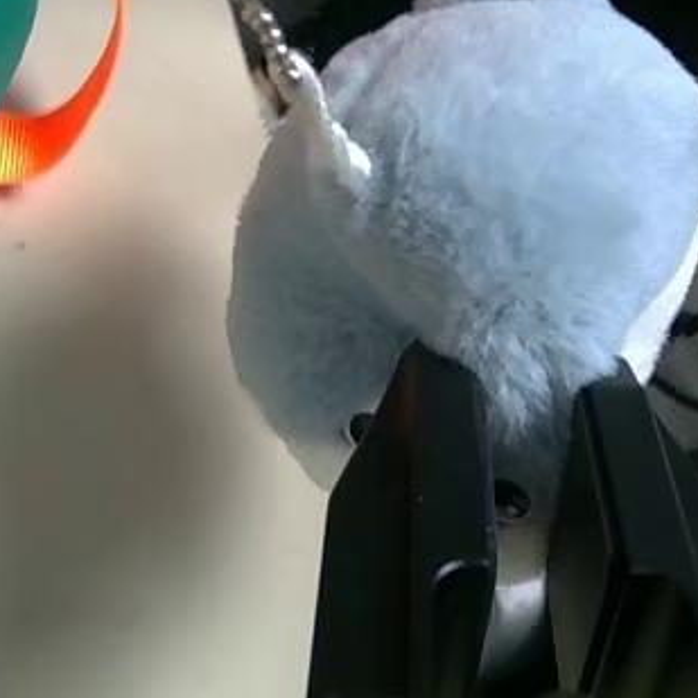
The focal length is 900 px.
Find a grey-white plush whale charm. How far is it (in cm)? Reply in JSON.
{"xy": [500, 193], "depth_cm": 11.2}
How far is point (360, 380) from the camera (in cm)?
12.7
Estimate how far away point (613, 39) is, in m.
0.120
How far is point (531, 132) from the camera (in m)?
0.113
